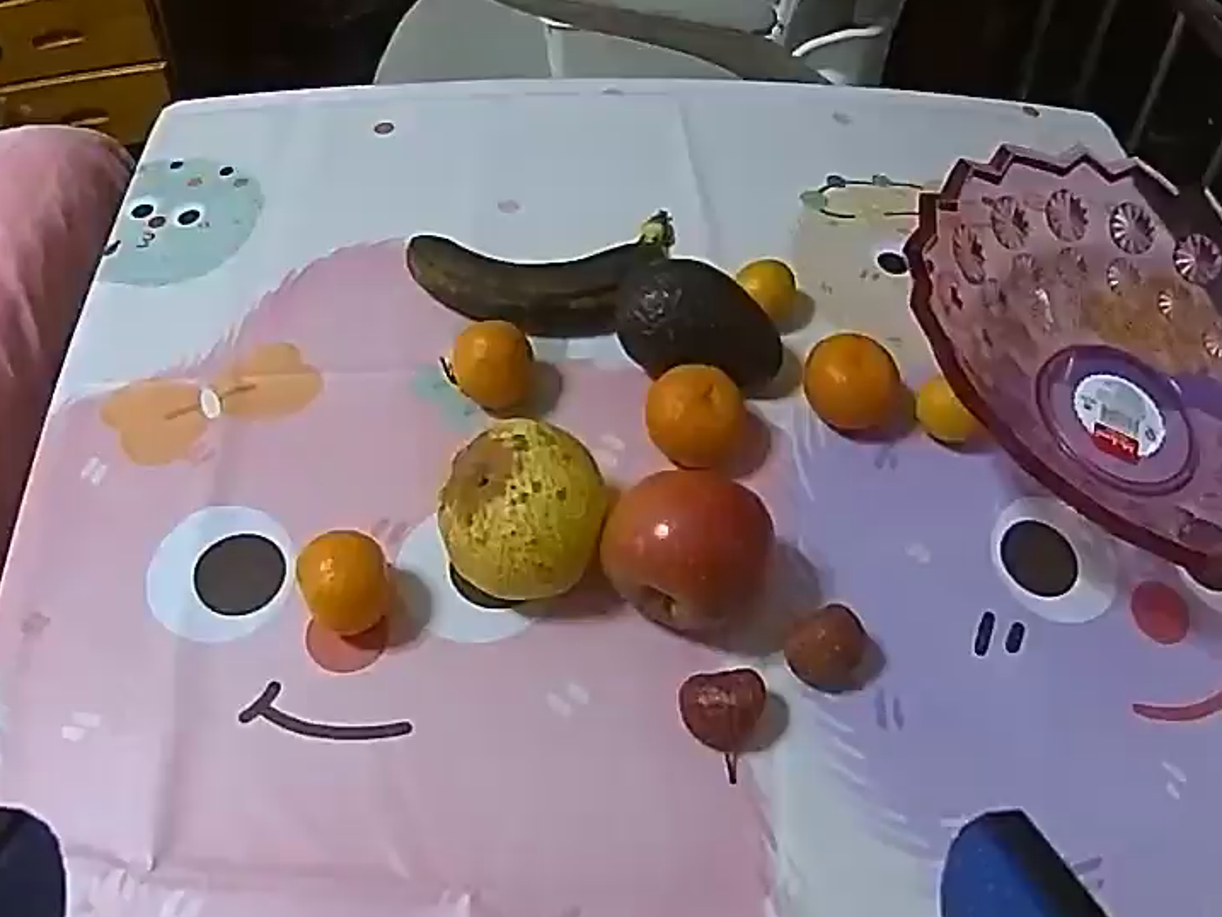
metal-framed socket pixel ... not in this picture
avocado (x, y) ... column 691, row 322
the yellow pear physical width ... 2.6in
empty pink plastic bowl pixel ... column 1146, row 377
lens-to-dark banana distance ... 20.0in
